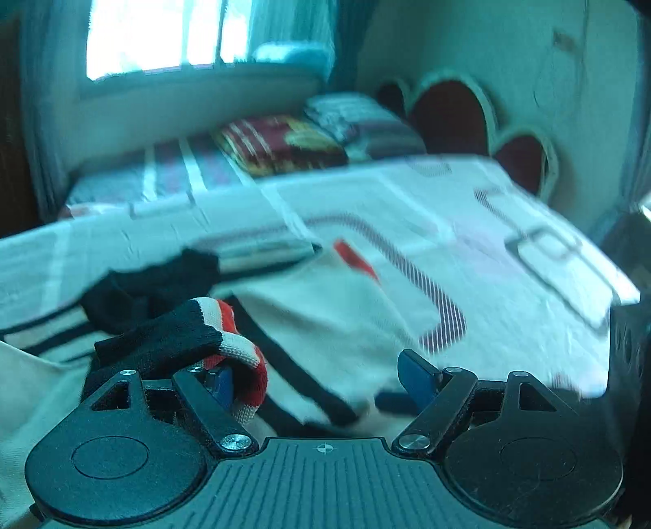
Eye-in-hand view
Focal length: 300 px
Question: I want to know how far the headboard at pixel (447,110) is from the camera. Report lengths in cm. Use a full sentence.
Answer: The headboard at pixel (447,110) is at a depth of 145.6 cm.

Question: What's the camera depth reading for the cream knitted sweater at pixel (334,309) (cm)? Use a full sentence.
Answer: From where the picture was taken, the cream knitted sweater at pixel (334,309) is about 29.5 cm away.

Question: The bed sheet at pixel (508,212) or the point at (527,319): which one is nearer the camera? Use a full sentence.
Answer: Between the bed sheet at pixel (508,212) and the point at (527,319), the one closer to the camera is the point at (527,319).

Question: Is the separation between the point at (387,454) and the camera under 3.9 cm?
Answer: no

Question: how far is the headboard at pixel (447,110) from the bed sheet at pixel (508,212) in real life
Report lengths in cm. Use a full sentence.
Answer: The segment joining the bed sheet at pixel (508,212) and the headboard at pixel (447,110) has a length of 125.2 cm.

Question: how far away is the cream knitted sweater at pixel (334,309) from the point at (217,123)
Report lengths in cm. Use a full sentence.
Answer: Between the point at (217,123) and the cream knitted sweater at pixel (334,309), the distance is 174.7 cm.

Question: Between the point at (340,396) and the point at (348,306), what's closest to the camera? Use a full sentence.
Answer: Of the point at (340,396) and the point at (348,306), the one in front from the camera's view is the point at (340,396).

